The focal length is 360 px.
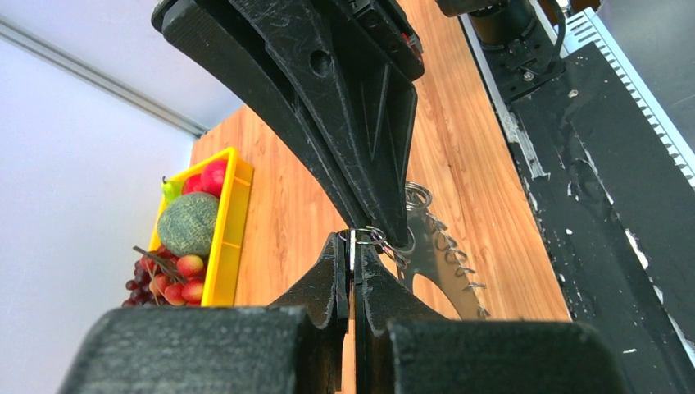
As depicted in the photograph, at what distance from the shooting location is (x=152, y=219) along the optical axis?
2.597ft

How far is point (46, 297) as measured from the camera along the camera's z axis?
1.950 ft

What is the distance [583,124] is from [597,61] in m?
0.07

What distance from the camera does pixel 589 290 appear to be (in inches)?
12.01

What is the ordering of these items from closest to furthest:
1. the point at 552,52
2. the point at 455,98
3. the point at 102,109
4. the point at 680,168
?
the point at 680,168
the point at 552,52
the point at 455,98
the point at 102,109

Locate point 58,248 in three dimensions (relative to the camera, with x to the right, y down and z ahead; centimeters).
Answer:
(-53.3, 8.7, 63.1)

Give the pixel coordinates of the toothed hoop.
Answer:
(447, 274)

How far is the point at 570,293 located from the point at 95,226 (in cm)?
80.1

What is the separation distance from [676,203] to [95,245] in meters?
0.87

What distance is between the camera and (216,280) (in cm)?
57.0

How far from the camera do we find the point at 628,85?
342 millimetres

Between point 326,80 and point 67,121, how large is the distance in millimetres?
836

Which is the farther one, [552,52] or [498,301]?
[552,52]

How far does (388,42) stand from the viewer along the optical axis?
153mm

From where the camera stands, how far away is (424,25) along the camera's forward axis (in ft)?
1.81

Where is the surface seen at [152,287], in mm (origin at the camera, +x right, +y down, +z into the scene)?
(-346, 150, 602)

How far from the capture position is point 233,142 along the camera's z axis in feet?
2.62

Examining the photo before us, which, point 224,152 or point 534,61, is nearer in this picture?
point 534,61
